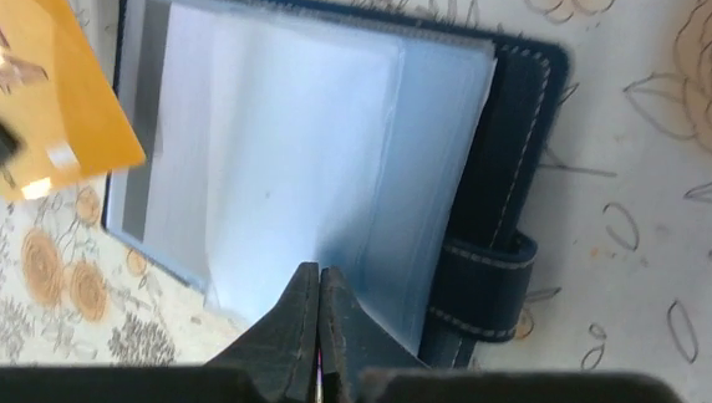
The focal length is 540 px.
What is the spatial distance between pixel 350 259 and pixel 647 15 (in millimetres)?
85

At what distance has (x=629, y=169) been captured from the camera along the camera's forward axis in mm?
117

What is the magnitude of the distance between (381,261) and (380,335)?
4.1cm

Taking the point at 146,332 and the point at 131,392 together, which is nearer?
the point at 131,392

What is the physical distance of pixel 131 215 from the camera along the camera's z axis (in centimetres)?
19.6

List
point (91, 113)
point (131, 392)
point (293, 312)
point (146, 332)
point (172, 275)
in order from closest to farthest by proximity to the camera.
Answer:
point (131, 392) < point (293, 312) < point (91, 113) < point (172, 275) < point (146, 332)

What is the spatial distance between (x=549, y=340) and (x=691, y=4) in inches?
3.03

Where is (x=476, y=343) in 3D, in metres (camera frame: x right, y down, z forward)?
(0.030, 0.037, 0.139)

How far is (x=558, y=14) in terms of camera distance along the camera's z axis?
0.12 m

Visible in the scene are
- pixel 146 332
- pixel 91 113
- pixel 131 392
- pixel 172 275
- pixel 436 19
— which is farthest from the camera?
pixel 146 332

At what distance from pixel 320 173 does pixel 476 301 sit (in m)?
0.05

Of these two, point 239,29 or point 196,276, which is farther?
point 196,276

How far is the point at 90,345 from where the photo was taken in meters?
0.24

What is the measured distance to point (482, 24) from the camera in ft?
0.43

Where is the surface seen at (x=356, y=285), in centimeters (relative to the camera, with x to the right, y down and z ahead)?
(0.0, 2.2, 13.9)

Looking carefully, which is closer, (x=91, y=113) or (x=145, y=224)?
(x=91, y=113)

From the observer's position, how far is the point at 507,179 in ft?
0.40

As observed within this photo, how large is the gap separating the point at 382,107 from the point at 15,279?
9.59 inches

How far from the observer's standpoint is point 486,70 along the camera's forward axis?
0.12 meters

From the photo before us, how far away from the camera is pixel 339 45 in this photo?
0.451 feet

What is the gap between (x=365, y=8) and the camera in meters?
0.15

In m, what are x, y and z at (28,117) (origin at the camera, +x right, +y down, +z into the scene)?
(-0.103, -0.026, 0.162)

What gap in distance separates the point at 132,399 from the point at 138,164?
0.17 metres
